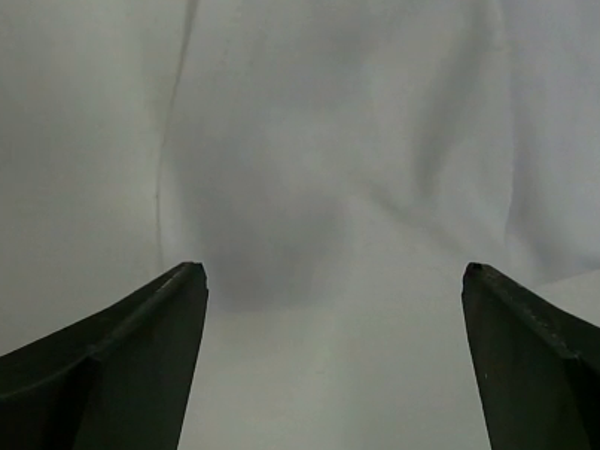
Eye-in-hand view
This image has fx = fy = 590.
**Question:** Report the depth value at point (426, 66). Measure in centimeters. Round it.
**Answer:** Estimated at 17cm.

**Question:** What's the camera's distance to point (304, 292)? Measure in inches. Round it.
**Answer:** Roughly 9in.

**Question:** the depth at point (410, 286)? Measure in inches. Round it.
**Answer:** 9in.

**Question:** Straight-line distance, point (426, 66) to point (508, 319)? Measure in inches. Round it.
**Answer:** My estimate is 4in.

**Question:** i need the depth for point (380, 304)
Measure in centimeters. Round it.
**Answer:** 24cm.

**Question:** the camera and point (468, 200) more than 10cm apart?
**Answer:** Yep.

